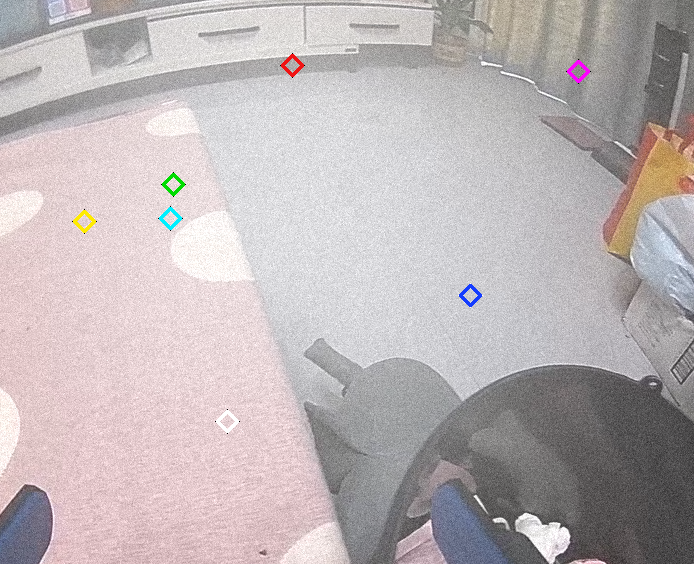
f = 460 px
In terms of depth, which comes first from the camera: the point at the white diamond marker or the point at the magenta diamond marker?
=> The point at the white diamond marker
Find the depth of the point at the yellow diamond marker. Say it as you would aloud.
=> Eleven inches
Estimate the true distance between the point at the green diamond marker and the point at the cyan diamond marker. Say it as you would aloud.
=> Two inches
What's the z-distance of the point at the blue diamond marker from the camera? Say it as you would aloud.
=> Thirty-five inches
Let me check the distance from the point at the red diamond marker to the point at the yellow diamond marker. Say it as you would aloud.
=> Sixty-nine inches
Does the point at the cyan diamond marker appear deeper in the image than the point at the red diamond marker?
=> No
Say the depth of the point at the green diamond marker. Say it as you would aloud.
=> Twelve inches
